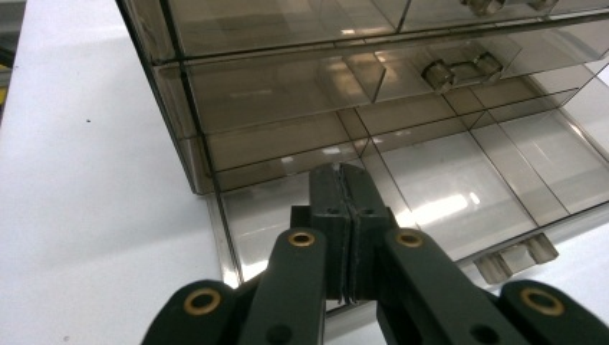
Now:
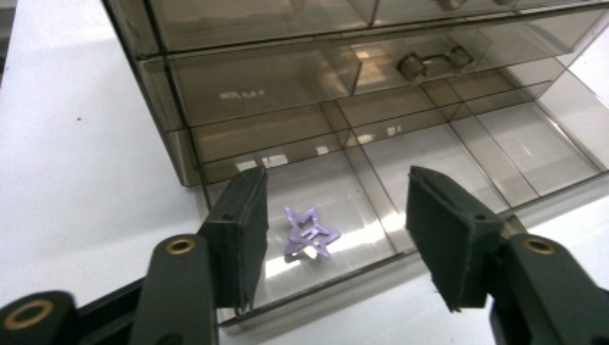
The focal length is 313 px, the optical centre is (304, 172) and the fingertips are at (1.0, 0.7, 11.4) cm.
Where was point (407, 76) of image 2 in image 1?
[432, 84]
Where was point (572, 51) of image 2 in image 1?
[602, 58]
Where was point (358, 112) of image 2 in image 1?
[376, 120]
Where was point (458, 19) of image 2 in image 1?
[487, 25]
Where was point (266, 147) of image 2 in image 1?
[281, 155]
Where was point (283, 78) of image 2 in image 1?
[303, 85]
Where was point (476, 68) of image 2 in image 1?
[502, 75]
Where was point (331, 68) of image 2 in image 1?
[353, 75]
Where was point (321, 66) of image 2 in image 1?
[342, 74]
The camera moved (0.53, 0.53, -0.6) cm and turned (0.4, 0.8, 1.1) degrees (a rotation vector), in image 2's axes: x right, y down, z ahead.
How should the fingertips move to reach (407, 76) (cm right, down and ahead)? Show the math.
Match in image 1: (432, 84)
Lens distortion: small
Corrected for the turn = (432, 84) rotated by (-0.4, -0.8, -1.1) degrees = (425, 84)
Disparity in x = 425 − 407 = 18 px
Pixels from centre = 425 − 304 = 121 px
Depth = (focal length × move right − pixels from centre × move ahead) / disparity = (313 × 0.53 − 121 × (-0.6)) / 18 = (165.89 − (-72.6)) / 18 = 238.49 / 18 = 13.2 cm
Right of the camera = (x − centre x) × depth / focal length = (407 − 304) × 13.2 / 313 = 4.3 cm
Down from the camera = (y − centre y) × depth / focal length = (76 − 172) × 13.2 / 313 = -4.0 cm
Offset = (right, down, depth) − fingertips = (4.3, -4.0, 13.2) − (1.0, 0.7, 11.4) = (3.3, -4.7, 1.8) cm
Would closing now pinch that exact spot? no
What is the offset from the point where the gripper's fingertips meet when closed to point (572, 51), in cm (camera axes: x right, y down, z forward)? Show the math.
Match in image 1: (602, 58)
Lens distortion: small
Corrected for the turn = (602, 58) rotated by (-0.4, -0.8, -1.1) degrees = (591, 56)
Disparity in x = 591 − 572 = 19 px
Pixels from centre = 591 − 304 = 287 px
Depth = (focal length × move right − pixels from centre × move ahead) / disparity = (313 × 0.53 − 287 × (-0.6)) / 19 = (165.89 − (-172.2)) / 19 = 338.09 / 19 = 17.8 cm
Right of the camera ≈ 15.4 cm
Down from the camera ≈ -7.0 cm
Offset = (right, down, depth) − fingertips = (15.4, -7.0, 17.8) − (1.0, 0.7, 11.4) = (14.4, -7.7, 6.4) cm
Would closing now pinch that exact spot? no
